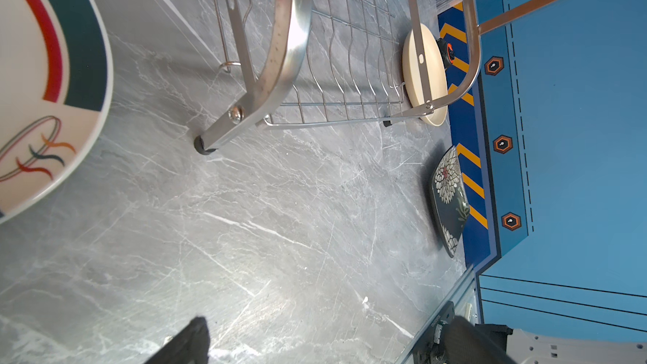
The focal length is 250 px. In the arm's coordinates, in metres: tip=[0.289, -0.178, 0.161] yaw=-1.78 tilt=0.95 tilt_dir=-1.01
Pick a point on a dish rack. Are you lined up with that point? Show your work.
Dish rack: pixel (340, 12)
Spot straight below the gripper: (193, 277)
Gap right in the picture ≈ 0.171 m
Gap up in the picture ≈ 0.326 m
Picture right, in the arm's axes = (cos(yaw), sin(yaw)) = (cos(-1.78), sin(-1.78)) = (-0.208, -0.978)
Picture up, in the arm's axes = (-sin(yaw), cos(yaw)) = (0.978, -0.208)
Move = gap right × picture right + gap up × picture up = 0.171 × (-0.208, -0.978) + 0.326 × (0.978, -0.208) = (0.283, -0.235) m
Goal = tip + move = (0.289, -0.178) + (0.283, -0.235) = (0.572, -0.413) m
Length of the move = √(0.283² + (-0.235)²) = 0.368 m
Lined up (within 0.02 m)? 0.368 ≥ 0.02, so no
